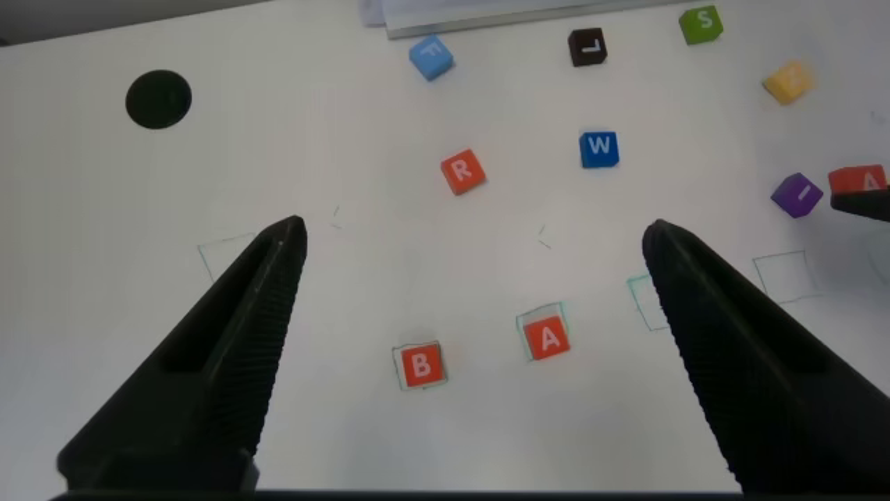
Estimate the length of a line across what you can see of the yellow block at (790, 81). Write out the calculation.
Actual size ≈ 3.6 cm
Edges: (779, 67), (802, 97)
Size in the image = sqrt((802 - 779)^2 + (97 - 67)^2) = 38 px
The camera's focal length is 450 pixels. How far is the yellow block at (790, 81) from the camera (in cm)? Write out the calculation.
Depth = focal length * actual size / size in the image = 450 * 3.6 / 38 = 42.6 cm
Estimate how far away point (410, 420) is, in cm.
37.1
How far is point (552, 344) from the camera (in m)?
0.38
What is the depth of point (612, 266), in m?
0.40
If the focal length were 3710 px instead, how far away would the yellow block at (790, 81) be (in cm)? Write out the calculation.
Depth = focal length * actual size / size in the image = 3710 * 3.6 / 38 = 351.5 cm
